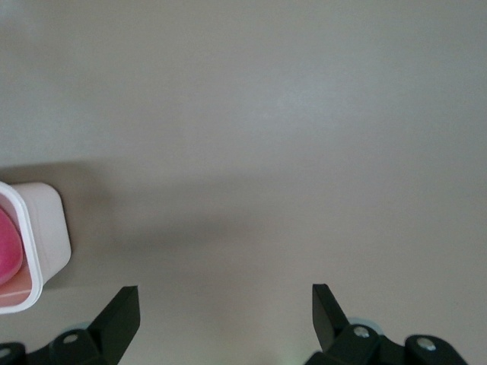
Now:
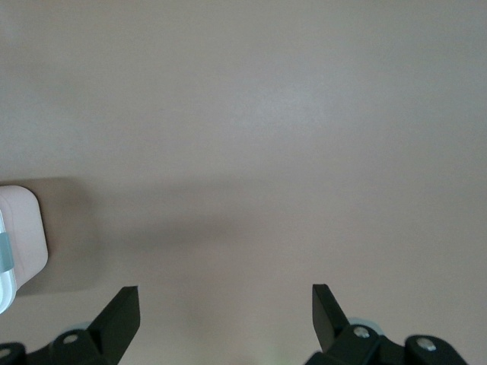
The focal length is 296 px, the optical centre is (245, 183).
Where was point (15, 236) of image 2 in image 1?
[40, 233]
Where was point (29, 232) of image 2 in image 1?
[53, 228]
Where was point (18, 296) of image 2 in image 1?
[45, 291]
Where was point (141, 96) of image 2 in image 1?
[160, 90]
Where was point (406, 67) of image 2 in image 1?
[436, 53]
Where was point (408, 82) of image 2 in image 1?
[438, 69]
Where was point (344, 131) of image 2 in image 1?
[369, 123]
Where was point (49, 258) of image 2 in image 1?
[72, 253]
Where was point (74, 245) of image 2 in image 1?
[96, 241]
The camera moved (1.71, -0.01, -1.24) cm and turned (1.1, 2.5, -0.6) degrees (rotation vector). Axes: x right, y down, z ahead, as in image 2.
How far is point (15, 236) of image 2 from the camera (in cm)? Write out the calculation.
Match in image 1: (40, 233)
Lens distortion: small
Corrected for the turn = (40, 233) rotated by (-1.1, -2.5, 0.6) degrees = (19, 238)
Shift in x = 19 − 15 = 4 px, too small to triangulate
Depth ≈ 52.1 cm
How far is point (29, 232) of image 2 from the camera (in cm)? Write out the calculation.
Match in image 1: (53, 228)
Lens distortion: small
Corrected for the turn = (53, 228) rotated by (-1.1, -2.5, 0.6) degrees = (33, 233)
Shift in x = 33 − 29 = 4 px, too small to triangulate
Depth ≈ 56.6 cm
